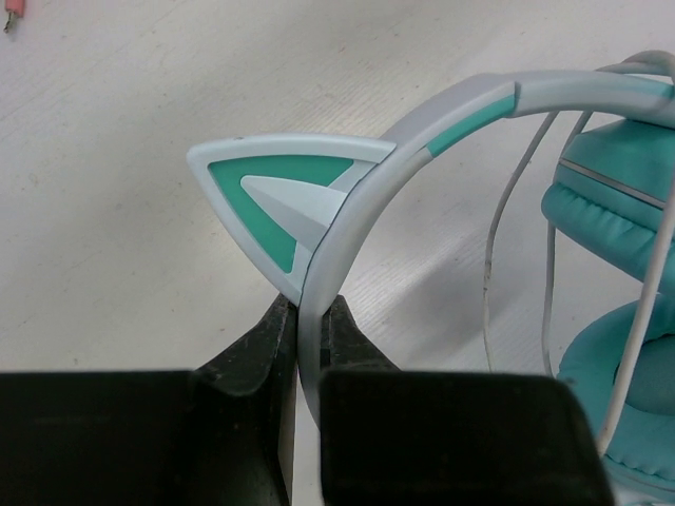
the spot at pixel (68,188) depth (from camera) (mm) = 263
the spot at pixel (581,288) z distance from camera (mm) = 310
the spot at pixel (354,162) distance to camera (mm) = 106
the spot at pixel (412,94) depth value (mm) = 289
